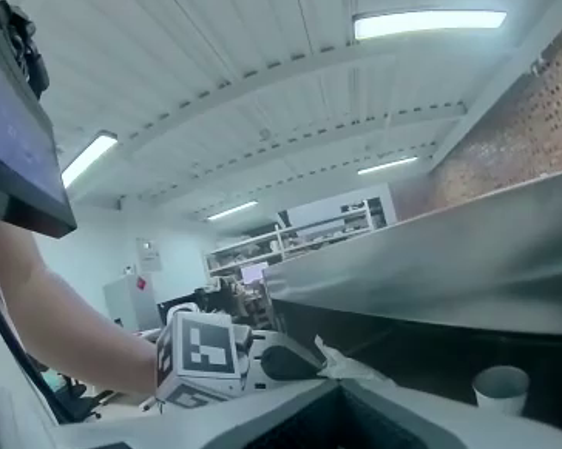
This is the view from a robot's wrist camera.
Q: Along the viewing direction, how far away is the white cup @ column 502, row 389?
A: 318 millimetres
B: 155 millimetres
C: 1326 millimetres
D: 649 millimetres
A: B
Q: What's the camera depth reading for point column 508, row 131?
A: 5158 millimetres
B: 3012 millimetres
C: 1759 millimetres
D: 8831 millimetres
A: C
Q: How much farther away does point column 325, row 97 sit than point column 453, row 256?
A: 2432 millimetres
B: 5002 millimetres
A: A
